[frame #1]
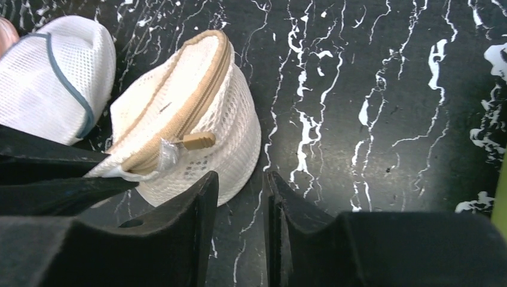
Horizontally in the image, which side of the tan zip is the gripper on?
Right

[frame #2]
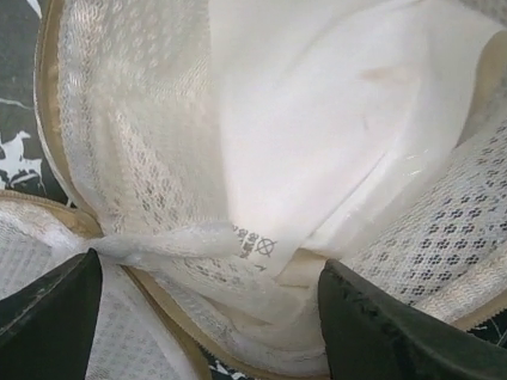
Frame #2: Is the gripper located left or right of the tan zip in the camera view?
Left

